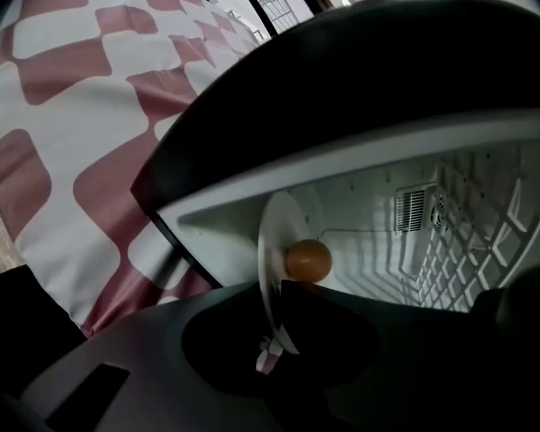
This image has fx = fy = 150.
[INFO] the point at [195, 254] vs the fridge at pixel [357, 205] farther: the fridge at pixel [357, 205]
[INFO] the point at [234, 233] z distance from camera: 10.3 cm
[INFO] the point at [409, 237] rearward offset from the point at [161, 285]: 12.3 cm
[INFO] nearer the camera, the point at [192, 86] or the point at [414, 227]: the point at [192, 86]
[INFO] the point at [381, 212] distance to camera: 22.1 cm
